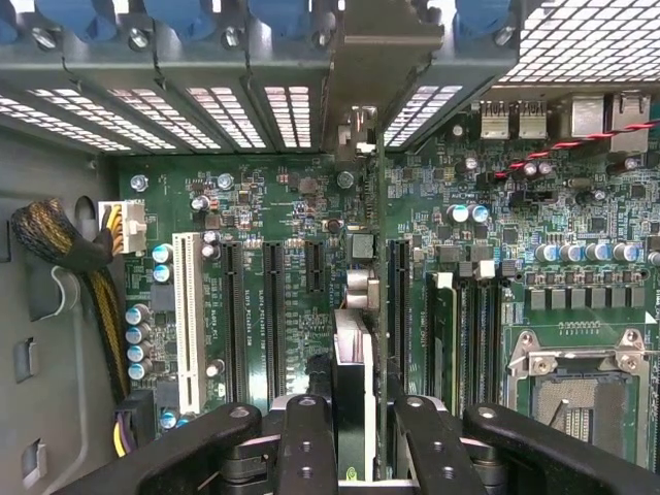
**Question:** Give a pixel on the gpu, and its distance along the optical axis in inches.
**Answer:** (354,351), 4.8 inches

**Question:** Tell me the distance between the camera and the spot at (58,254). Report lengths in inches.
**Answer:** 5.2 inches

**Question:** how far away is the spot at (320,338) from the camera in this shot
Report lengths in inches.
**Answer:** 8.0 inches

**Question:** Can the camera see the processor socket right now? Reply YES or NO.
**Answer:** YES

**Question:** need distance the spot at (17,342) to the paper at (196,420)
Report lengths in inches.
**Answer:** not in view

